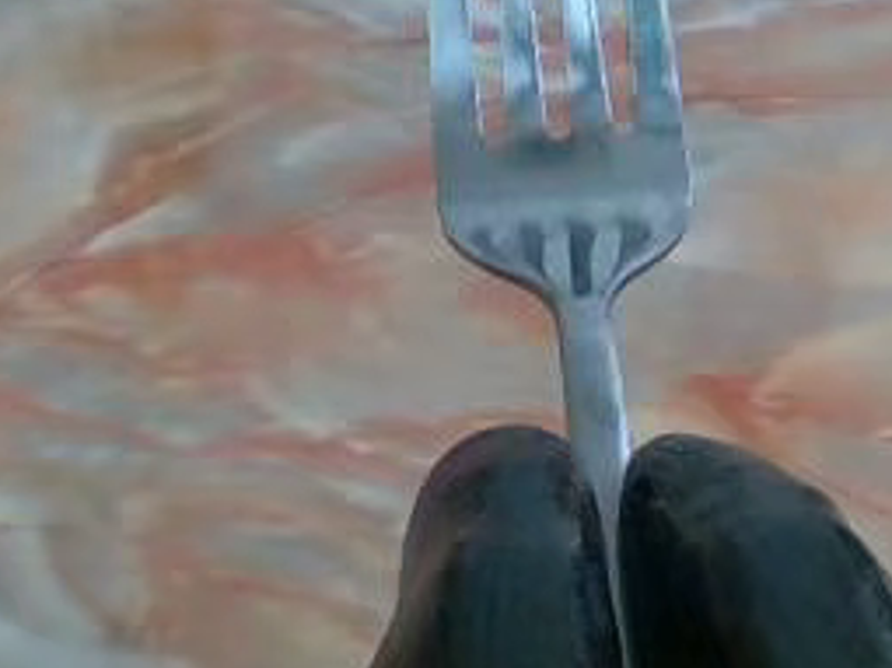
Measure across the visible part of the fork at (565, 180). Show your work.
Real size ~ 2.4 cm
Opposite edges: (437, 196), (687, 165)
Size in pixels = sqrt((687 - 437)**2 + (196 - 165)**2) = 252 px
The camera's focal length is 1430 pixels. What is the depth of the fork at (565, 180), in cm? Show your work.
Distance from the camera = focal length * real size / size in pixels = 1430 * 2.4 / 252 = 13.6 cm
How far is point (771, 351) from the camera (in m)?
0.28
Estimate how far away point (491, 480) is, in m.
0.09
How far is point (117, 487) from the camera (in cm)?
23.9
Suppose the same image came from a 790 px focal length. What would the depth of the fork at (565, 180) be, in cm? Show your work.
Distance from the camera = focal length * real size / size in pixels = 790 * 2.4 / 252 = 7.5 cm
